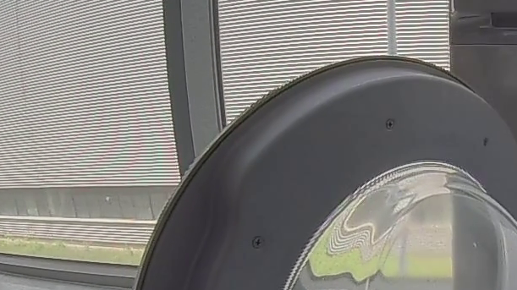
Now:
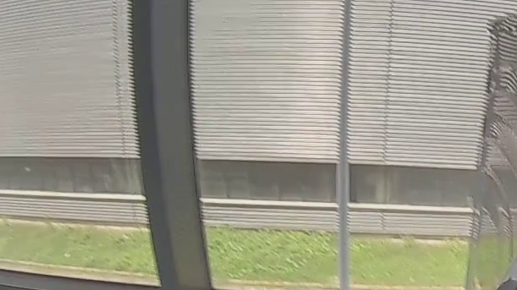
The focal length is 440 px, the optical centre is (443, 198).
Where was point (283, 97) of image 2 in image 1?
hidden
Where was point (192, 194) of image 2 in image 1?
hidden
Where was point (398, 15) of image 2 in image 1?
[394, 12]
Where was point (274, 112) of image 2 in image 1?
hidden
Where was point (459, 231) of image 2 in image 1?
hidden
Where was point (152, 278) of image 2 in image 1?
hidden
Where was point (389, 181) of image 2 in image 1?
hidden
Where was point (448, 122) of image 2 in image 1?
hidden
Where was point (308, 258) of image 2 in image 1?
hidden
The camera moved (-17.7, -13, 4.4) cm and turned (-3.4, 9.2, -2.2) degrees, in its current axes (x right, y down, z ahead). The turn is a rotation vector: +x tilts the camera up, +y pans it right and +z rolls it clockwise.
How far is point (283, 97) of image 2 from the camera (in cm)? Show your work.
Match in image 1: hidden, so can't triangulate
Depth: about 105.0 cm
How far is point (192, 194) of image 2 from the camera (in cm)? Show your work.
Match in image 1: hidden, so can't triangulate
Depth: about 107.5 cm
